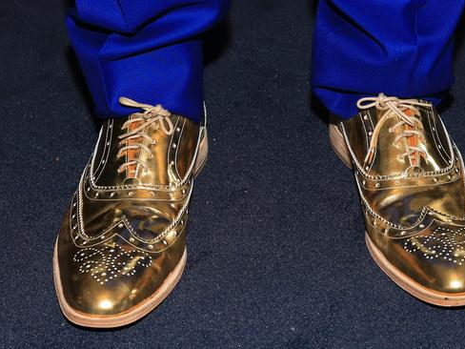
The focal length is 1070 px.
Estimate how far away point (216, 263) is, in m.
0.917
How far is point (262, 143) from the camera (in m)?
1.021
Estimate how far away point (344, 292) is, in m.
0.893
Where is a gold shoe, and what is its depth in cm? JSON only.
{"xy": [129, 218], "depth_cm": 88.1}
